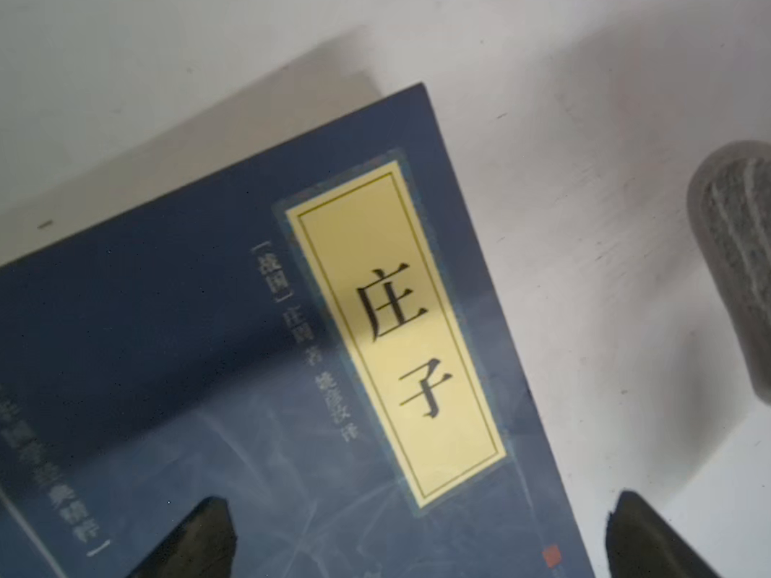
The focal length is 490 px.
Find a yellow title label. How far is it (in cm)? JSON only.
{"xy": [358, 227], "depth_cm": 11.9}
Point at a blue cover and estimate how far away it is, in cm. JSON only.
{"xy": [92, 389], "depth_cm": 10.3}
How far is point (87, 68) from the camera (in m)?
0.111
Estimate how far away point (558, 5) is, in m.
0.173
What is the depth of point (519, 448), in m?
0.146
